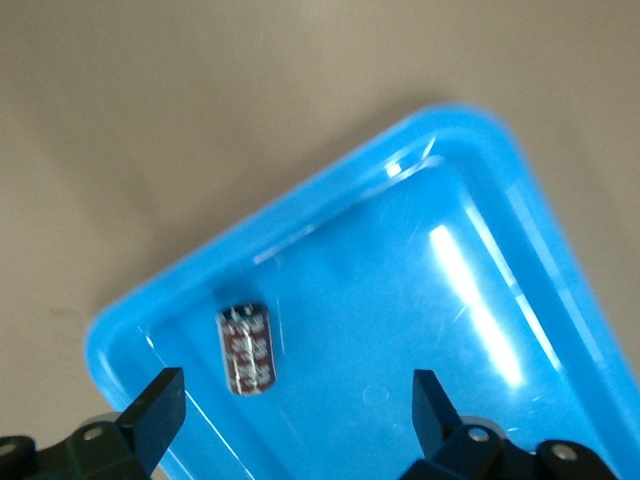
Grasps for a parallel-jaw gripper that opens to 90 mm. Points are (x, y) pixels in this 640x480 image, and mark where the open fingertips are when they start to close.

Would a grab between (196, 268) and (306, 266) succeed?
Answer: No

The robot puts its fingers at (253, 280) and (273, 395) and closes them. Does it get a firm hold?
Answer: Yes

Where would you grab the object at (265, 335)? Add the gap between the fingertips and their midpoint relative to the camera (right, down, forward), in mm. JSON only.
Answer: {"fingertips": [[213, 343], [293, 339]], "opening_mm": 50, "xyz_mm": [-43, 59, 235]}

